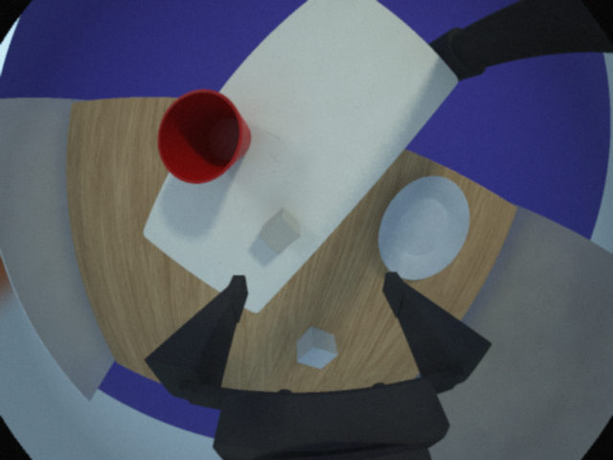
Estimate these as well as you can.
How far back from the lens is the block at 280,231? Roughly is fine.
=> 11 in
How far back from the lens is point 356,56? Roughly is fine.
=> 9 in
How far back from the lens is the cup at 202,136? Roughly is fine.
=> 10 in
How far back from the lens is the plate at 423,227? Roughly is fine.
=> 13 in
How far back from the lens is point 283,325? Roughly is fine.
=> 15 in
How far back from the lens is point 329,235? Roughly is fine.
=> 13 in
